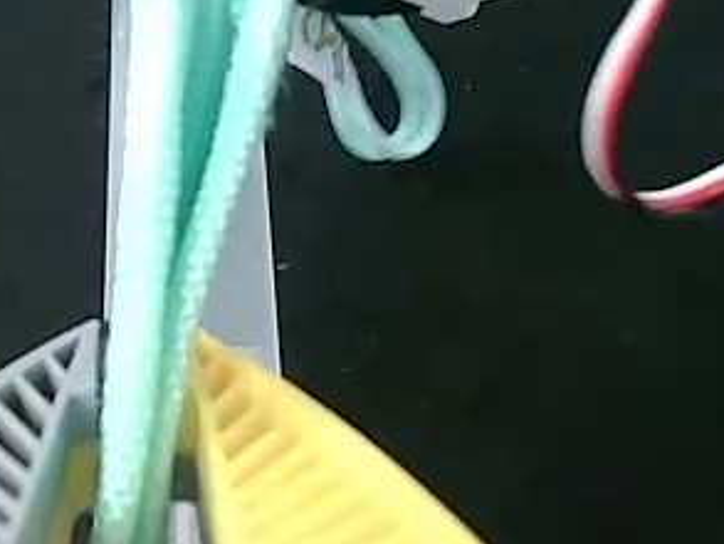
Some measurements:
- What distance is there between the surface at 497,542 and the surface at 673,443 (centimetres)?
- 5.1 cm
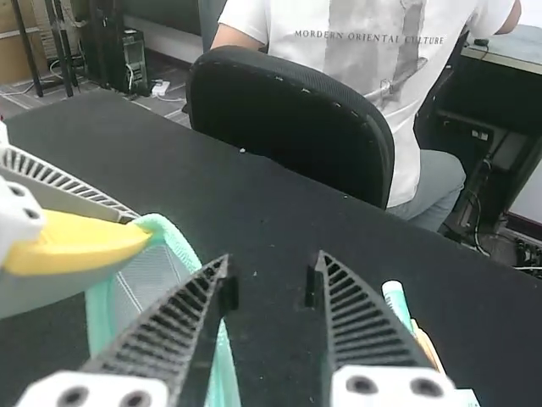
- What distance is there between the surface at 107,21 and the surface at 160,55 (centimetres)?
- 50.8 cm
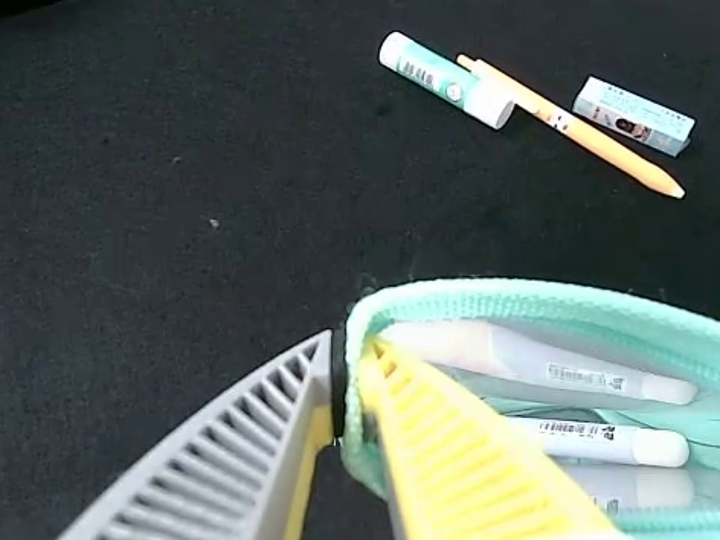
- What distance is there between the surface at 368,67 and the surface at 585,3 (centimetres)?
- 11.1 cm
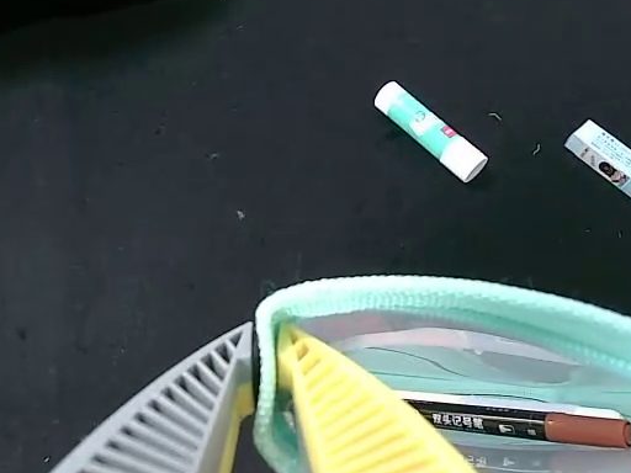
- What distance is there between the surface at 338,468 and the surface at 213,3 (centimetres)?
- 29.6 cm
